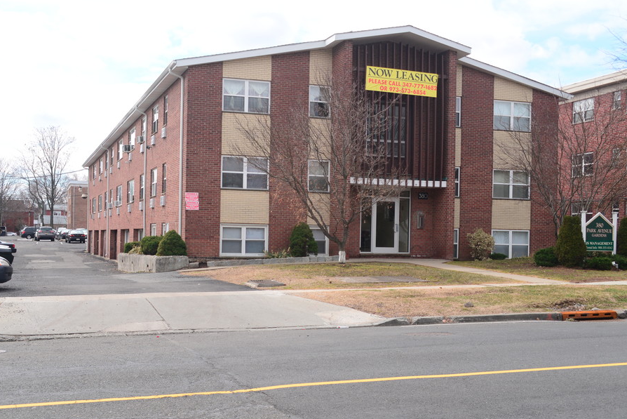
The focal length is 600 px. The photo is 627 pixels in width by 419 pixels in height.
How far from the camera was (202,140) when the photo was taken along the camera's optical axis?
23841mm

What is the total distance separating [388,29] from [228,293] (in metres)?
14.1

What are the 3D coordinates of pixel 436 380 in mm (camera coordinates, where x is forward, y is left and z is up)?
(6760, -1389, -1932)

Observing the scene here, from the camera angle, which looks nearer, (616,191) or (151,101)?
(616,191)

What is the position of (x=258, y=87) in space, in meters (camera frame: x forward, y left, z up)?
(24.46, 2.24, 4.95)

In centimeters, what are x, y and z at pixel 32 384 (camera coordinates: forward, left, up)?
(638, 303, -188)

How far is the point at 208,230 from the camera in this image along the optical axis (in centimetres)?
2389

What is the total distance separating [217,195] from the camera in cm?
2404

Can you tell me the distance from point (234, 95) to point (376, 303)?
13.7 meters

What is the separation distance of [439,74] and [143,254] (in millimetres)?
14747

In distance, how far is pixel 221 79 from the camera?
2408 centimetres

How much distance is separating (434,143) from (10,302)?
718 inches

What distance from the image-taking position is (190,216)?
2369 cm

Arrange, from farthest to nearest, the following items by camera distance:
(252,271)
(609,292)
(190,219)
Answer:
(190,219)
(252,271)
(609,292)

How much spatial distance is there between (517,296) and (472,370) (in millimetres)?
7514

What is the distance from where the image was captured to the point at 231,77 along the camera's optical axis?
2417 cm

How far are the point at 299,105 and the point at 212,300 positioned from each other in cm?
1222

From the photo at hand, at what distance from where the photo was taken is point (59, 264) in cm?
3203

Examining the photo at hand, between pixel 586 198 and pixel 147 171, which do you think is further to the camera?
pixel 147 171

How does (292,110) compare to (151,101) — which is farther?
(151,101)

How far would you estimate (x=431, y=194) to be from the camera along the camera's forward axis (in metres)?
26.7

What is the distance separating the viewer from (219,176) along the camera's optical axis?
79.0ft

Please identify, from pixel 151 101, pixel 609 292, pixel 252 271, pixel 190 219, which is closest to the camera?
pixel 609 292
